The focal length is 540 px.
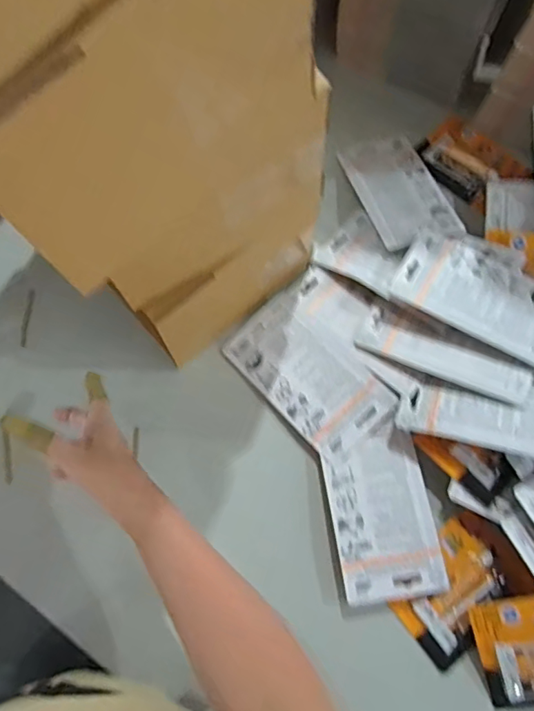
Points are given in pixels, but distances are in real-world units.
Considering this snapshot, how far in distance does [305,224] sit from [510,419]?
312 millimetres

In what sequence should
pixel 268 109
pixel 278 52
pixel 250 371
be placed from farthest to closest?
pixel 250 371 → pixel 268 109 → pixel 278 52

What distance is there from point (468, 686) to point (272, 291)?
0.486 metres

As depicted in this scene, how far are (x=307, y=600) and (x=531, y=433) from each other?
0.979ft

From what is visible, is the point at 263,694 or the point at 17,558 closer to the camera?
the point at 263,694

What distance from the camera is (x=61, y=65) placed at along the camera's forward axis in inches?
9.54

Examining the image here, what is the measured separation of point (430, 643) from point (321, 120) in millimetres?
529

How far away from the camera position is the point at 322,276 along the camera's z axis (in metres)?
0.699

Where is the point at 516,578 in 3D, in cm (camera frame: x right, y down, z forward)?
(26.9, 24.1, 57.8)

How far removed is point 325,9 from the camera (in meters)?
0.743

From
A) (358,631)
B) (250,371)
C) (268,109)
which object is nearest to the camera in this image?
(268,109)

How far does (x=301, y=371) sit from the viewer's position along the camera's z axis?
64.5 cm

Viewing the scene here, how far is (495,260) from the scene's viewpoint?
2.160ft

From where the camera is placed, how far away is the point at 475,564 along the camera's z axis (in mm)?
586

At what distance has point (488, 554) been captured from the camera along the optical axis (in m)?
0.585

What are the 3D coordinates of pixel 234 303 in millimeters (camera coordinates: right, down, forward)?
(-39, -62, 635)

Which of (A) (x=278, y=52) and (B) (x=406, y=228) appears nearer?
(A) (x=278, y=52)

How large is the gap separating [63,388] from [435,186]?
0.557m

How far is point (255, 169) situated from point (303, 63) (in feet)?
0.308

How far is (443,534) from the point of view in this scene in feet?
1.970

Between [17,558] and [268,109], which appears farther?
[17,558]

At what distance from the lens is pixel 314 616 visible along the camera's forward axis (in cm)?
57.2

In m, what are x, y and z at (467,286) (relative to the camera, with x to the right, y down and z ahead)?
(0.238, -0.081, 0.636)
